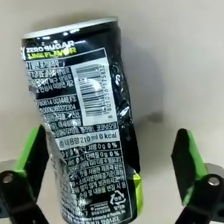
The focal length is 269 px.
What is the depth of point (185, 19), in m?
0.155
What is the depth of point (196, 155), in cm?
12.0
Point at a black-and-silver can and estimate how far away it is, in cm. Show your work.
Location: (81, 122)
Opposite edges: (46, 135), (132, 119)
Span in the image = sqrt((132 - 46)^2 + (135 - 119)^2) = 87 px
True span: about 4.2 cm
Distance = focal length * true span / span in the image = 269 * 4.2 / 87 = 13.0 cm
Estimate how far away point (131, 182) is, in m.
0.129
